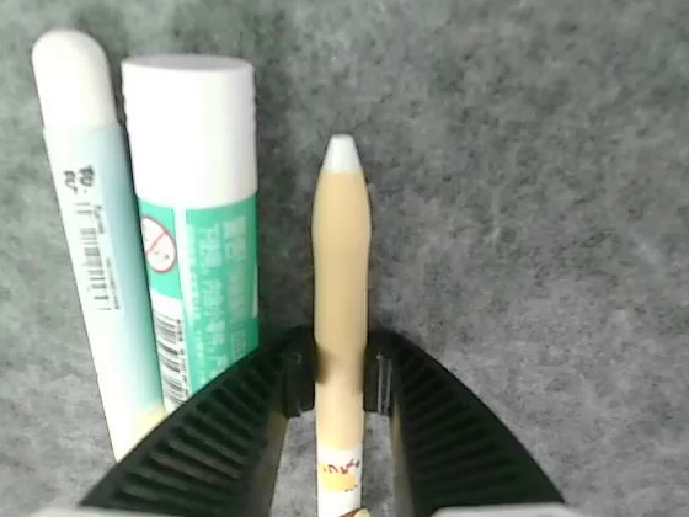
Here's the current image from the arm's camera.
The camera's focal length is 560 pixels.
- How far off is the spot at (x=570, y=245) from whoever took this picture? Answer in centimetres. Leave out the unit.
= 11
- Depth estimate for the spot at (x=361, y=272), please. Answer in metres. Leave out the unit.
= 0.11
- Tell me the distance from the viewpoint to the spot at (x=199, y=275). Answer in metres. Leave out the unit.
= 0.10
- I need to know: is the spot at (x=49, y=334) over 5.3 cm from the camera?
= Yes
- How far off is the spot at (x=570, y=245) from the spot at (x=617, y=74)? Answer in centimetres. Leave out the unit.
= 3
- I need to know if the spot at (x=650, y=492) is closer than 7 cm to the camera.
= No
